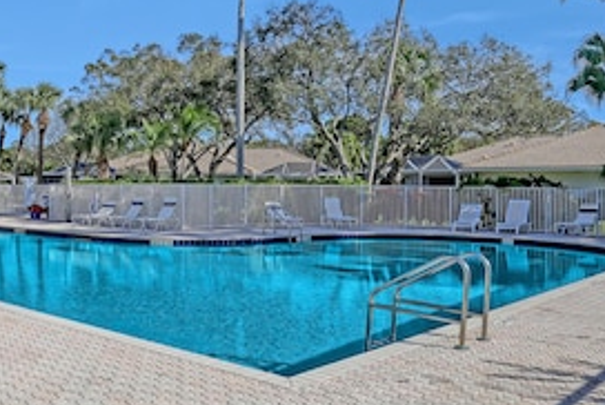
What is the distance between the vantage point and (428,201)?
24.6 metres

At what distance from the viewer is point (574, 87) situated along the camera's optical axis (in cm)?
2488

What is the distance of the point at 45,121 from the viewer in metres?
41.3

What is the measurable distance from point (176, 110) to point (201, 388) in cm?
3030

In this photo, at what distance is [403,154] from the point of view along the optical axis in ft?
125

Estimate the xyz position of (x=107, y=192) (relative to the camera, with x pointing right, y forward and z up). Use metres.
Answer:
(-7.09, 24.51, 0.36)

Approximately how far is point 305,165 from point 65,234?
31.2 m

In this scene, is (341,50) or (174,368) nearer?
(174,368)

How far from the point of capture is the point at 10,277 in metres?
14.0

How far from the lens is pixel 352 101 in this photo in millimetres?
34790

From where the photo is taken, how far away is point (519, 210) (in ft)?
72.7

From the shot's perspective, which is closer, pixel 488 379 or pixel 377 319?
pixel 488 379

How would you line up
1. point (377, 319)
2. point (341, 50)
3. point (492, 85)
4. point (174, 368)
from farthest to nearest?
point (492, 85) → point (341, 50) → point (377, 319) → point (174, 368)

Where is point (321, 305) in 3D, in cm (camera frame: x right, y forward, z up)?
(23, 1174, -167)

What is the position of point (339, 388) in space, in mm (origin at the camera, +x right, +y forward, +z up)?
(252, 5888, -1497)

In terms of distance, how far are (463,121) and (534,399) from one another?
34228 millimetres

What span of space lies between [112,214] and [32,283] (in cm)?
996

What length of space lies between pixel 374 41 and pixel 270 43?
5034 millimetres

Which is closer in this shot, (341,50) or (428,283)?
(428,283)

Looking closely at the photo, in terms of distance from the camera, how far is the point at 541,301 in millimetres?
10420

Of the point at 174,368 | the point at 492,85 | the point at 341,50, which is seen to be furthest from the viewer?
the point at 492,85

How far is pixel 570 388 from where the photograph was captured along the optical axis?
625 centimetres

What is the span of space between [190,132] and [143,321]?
21.8 metres
